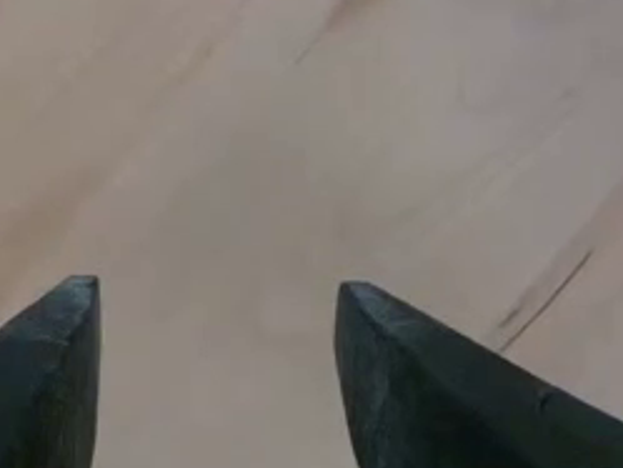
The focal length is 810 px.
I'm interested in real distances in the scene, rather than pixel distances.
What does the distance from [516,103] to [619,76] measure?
0.074 feet

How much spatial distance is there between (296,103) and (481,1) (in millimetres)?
46

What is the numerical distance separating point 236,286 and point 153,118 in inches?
1.68

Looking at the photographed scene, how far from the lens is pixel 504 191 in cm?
19.0

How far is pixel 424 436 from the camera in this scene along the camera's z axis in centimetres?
8.7

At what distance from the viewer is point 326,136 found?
18.5cm

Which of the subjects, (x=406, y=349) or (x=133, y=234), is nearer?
(x=406, y=349)

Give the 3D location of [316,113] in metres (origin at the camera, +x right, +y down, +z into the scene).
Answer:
(0.001, -0.027, 0.184)

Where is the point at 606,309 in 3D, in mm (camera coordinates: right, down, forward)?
(63, 16, 194)

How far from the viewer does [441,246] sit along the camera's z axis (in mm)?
190

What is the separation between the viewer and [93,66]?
17.8cm

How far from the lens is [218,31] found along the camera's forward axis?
180mm

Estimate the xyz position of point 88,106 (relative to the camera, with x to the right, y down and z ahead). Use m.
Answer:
(-0.051, -0.029, 0.179)

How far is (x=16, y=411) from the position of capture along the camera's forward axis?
6.7 cm

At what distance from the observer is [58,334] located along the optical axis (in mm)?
85

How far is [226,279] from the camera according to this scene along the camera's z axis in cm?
18.5

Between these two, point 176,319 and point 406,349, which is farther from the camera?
point 176,319

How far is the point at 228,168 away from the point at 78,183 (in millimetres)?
35
